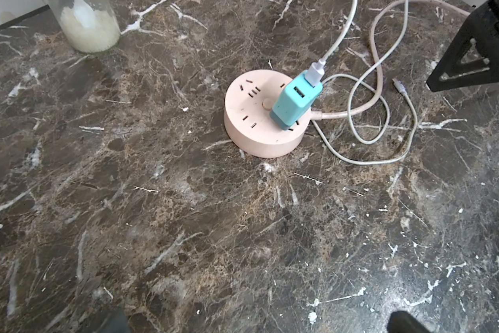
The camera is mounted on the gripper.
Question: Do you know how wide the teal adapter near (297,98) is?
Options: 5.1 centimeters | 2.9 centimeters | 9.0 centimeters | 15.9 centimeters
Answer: 2.9 centimeters

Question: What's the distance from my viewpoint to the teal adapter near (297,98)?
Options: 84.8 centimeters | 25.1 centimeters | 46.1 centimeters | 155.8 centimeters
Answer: 25.1 centimeters

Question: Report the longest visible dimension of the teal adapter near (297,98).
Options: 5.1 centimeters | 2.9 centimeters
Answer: 5.1 centimeters

